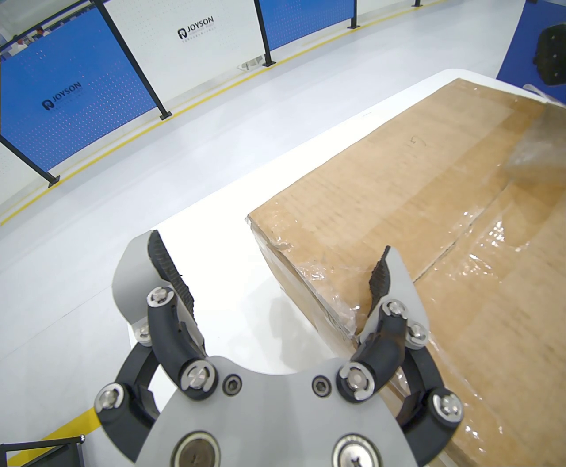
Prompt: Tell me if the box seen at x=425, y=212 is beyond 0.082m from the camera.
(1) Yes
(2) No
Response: 1

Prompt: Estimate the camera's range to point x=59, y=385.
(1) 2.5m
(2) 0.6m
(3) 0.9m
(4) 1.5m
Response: 3

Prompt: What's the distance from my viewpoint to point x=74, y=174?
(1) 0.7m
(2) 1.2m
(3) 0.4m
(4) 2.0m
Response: 4

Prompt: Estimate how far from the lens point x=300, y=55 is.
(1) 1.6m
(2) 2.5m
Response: 2

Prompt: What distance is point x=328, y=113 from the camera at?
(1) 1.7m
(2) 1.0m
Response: 1

